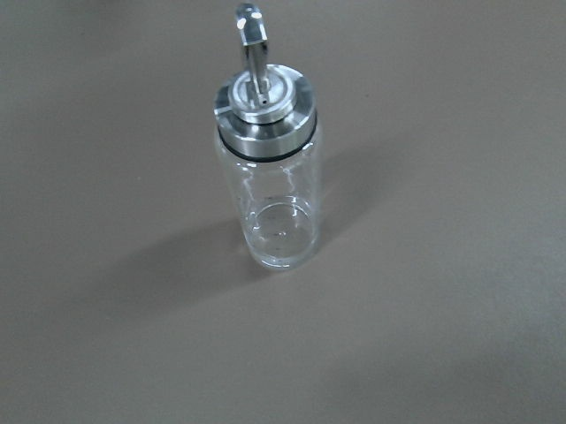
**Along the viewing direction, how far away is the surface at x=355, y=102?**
40.9 cm

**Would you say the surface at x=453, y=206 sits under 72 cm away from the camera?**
yes

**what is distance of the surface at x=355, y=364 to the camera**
29.9 cm

